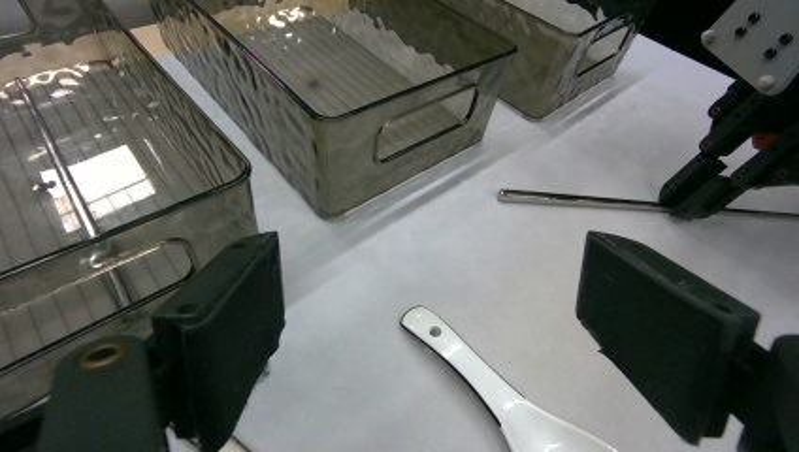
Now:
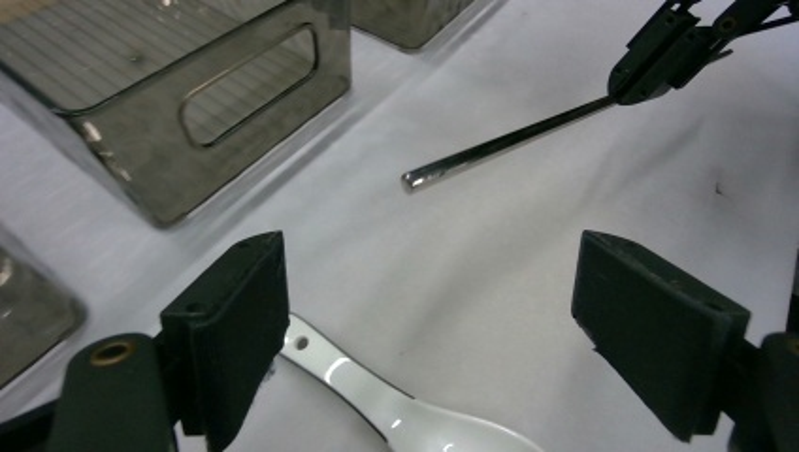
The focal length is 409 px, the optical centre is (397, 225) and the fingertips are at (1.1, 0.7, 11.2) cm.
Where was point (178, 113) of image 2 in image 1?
[377, 133]
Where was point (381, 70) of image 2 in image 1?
[507, 130]
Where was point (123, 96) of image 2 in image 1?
[354, 113]
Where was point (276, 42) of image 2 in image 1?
[451, 94]
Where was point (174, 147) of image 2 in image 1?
[362, 157]
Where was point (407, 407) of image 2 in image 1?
[519, 403]
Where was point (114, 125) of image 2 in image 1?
[337, 132]
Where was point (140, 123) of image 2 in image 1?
[352, 134]
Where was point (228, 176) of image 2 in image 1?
[381, 189]
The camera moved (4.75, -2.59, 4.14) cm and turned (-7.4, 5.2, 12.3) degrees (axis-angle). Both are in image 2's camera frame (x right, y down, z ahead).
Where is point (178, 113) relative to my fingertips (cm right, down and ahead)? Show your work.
In image 1: (377, 133)
Lens distortion: small
With the camera's turn undone = (377, 133) rotated by (7.4, -5.2, -12.3) degrees = (312, 85)
Shift in x = 312 − 178 = 134 px
Pixels from centre = 312 − 397 = -85 px
Depth = (focal length × move right − pixels from centre × move ahead) ÷ shift = (409 × 4.75 − (-85) × 4.14) ÷ 134 = (1942.75 − (-351.9)) ÷ 134 = 2294.65 ÷ 134 = 17.1 cm
Right of the camera = (x − centre x) × depth ÷ focal length = (178 − 397) × 17.1 ÷ 409 = -9.2 cm
Down from the camera = (y − centre y) × depth ÷ focal length = (113 − 225) × 17.1 ÷ 409 = -4.7 cm
From the fingertips = (right, down, depth) − fingertips = (-9.2, -4.7, 17.1) − (1.1, 0.7, 11.2) = (-10.3, -5.4, 5.9) cm
Between the fingers? no
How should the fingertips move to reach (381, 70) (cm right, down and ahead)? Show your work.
In image 1: (507, 130)
Lens distortion: small
With the camera's turn undone = (507, 130) rotated by (7.4, -5.2, -12.3) degrees = (443, 57)
Shift in x = 443 − 381 = 62 px
Pixels from centre = 443 − 397 = 46 px
Depth = (focal length × move right − pixels from centre × move ahead) ÷ shift = (409 × 4.75 − 46 × 4.14) ÷ 62 = (1942.75 − 190.44) ÷ 62 = 1752.31 ÷ 62 = 28.3 cm
Right of the camera = (x − centre x) × depth ÷ focal length = (381 − 397) × 28.3 ÷ 409 = -1.1 cm
Down from the camera = (y − centre y) × depth ÷ focal length = (70 − 225) × 28.3 ÷ 409 = -10.7 cm
From the fingertips = (right, down, depth) − fingertips = (-1.1, -10.7, 28.3) − (1.1, 0.7, 11.2) = (-2.2, -11.4, 17.1) cm
Between the fingers? no
